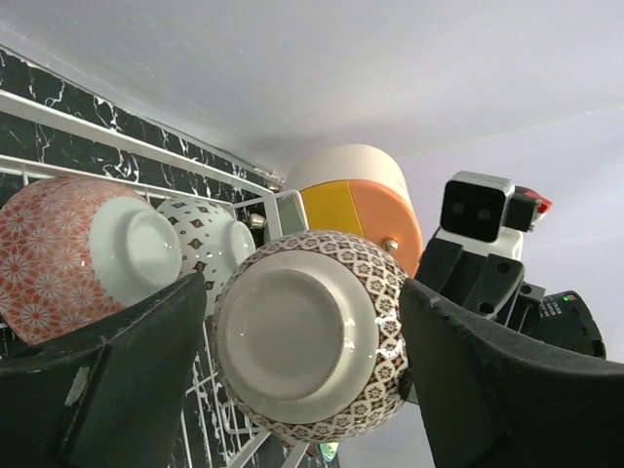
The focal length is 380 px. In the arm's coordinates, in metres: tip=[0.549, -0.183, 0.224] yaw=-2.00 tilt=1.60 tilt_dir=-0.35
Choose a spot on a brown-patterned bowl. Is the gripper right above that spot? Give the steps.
Brown-patterned bowl: at (308, 346)
Where the gripper would land: (294, 286)
Error right in the picture ≈ 0.016 m
Error up in the picture ≈ -0.017 m
Picture right, in the arm's axes = (cos(yaw), sin(yaw)) = (cos(-2.00), sin(-2.00)) = (-0.416, -0.909)
Picture up, in the arm's axes = (-sin(yaw), cos(yaw)) = (0.909, -0.416)
Move = error right · picture right + error up · picture up = 0.016 · (-0.416, -0.909) + (-0.017) · (0.909, -0.416) = (-0.022, -0.007) m
New position = tip + move = (0.549, -0.183) + (-0.022, -0.007) = (0.527, -0.190) m
Distance to move = √((-0.022)² + (-0.007)²) = 0.023 m
Lined up (within 0.02 m)? 0.023 ≥ 0.02, so no
